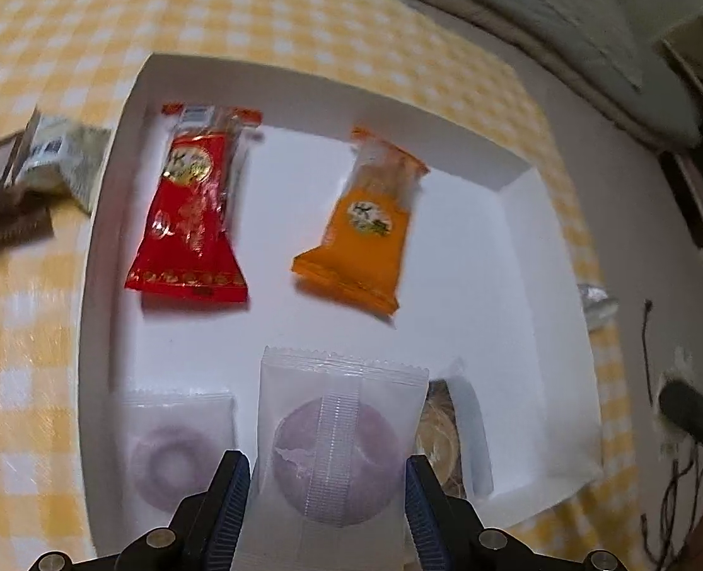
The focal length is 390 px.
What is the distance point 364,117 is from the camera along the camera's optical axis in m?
0.241

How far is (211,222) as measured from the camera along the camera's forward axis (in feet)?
0.565

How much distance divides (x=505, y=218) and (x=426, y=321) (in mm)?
142

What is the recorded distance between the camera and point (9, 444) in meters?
0.111

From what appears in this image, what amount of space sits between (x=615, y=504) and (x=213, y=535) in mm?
370

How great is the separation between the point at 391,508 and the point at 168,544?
0.077 m

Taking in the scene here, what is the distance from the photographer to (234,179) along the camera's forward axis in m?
0.208

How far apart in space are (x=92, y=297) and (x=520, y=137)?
1.343 feet

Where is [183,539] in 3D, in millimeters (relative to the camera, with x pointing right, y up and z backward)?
(-35, -52, -64)

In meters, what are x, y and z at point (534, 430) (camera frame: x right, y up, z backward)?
(0.133, -0.097, -0.247)

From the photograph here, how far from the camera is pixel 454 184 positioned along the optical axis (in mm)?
294

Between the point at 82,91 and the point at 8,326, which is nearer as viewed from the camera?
the point at 8,326

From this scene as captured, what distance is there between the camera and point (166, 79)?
184 millimetres

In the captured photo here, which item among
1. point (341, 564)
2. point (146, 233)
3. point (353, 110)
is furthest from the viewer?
point (353, 110)

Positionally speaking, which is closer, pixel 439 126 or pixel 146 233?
pixel 146 233

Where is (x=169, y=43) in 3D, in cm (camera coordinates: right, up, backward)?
(-12.2, 18.1, -22.2)

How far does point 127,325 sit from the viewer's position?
0.504ft

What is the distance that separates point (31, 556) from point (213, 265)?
160mm

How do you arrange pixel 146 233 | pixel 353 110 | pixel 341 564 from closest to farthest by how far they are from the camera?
pixel 341 564 → pixel 146 233 → pixel 353 110

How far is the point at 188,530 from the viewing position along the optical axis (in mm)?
68

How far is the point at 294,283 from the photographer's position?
0.658 ft

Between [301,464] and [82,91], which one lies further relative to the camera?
[82,91]
